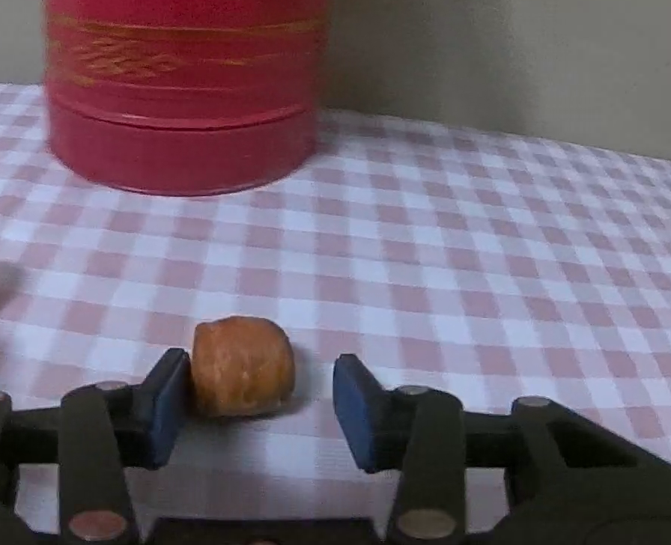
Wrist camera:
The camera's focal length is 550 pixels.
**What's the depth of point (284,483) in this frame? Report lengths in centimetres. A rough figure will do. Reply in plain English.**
Relative to the camera, point (284,483) sits at a depth of 15 centimetres.

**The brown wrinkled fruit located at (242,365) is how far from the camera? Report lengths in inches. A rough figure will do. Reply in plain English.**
Looking through the camera, the brown wrinkled fruit located at (242,365) is about 5 inches away.

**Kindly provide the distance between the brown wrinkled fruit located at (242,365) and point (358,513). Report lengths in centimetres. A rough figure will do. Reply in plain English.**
The distance from the brown wrinkled fruit located at (242,365) to point (358,513) is 5 centimetres.

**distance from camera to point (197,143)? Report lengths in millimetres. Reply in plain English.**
The depth of point (197,143) is 235 millimetres.

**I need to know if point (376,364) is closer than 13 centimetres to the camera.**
no

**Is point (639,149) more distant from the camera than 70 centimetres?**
no

